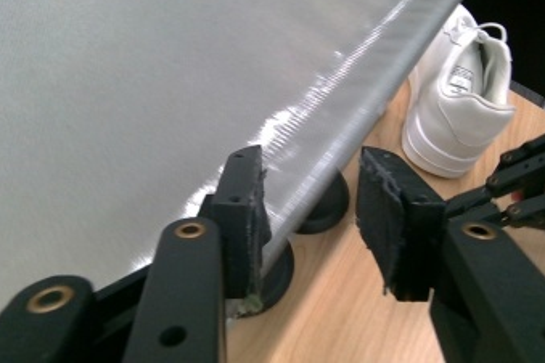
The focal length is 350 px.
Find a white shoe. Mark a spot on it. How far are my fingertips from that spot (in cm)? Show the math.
Where the fingertips would meet: at (307, 176), depth: about 11.2 cm
White shoe: at (460, 114), depth: about 32.6 cm
Ahead = object depth - fingertip depth = 32.6 - 11.2 = 21.4 cm
Right of the fingertips: about 16.3 cm
Down from the fingertips: about -5.4 cm
Distance = sqrt(ahead^2 + right^2 + down^2) = sqrt(21.4^2 + 16.3^2 + (-5.4)^2) = 27.4 cm
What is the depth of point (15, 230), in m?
0.109
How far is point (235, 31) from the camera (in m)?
0.167
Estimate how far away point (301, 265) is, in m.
0.314
